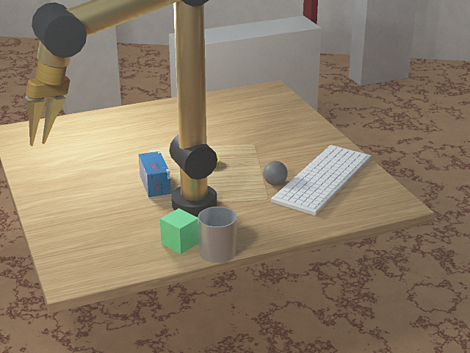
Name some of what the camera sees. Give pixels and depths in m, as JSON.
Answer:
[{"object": "box", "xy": [179, 231], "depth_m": 1.916}, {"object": "keyboard", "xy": [321, 179], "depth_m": 2.224}]

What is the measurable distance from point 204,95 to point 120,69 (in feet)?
8.910

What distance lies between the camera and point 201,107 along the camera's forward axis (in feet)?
6.486

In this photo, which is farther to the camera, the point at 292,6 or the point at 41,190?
the point at 292,6

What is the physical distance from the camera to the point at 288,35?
11.310 feet

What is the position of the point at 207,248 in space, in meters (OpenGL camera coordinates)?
(-0.064, -0.166, -1.904)

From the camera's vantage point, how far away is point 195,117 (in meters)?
1.979

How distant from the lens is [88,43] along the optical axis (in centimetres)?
390.1

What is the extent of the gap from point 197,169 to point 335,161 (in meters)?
0.469

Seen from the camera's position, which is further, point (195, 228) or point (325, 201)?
point (325, 201)

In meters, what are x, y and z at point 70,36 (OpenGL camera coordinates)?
(-0.338, 0.287, -1.686)

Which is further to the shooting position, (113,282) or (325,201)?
(325,201)

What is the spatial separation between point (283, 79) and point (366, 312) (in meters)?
1.206

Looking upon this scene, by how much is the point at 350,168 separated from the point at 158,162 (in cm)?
53.2

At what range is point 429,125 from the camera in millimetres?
3972

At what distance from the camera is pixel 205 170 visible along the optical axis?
2044 mm

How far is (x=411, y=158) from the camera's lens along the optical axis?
144.79 inches

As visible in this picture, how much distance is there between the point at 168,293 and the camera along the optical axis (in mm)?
2823
